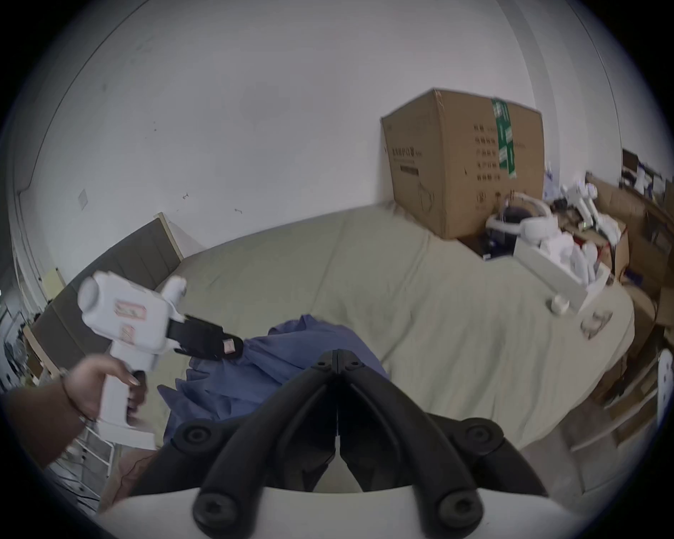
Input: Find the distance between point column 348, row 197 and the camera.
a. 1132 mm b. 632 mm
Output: a
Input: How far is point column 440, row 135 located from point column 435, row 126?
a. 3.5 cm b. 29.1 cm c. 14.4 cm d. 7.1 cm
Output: a
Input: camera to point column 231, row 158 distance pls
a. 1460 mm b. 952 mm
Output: b
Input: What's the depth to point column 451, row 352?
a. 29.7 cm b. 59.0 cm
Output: a
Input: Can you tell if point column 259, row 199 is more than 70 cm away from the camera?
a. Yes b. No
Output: a
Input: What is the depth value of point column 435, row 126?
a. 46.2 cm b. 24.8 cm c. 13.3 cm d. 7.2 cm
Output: a
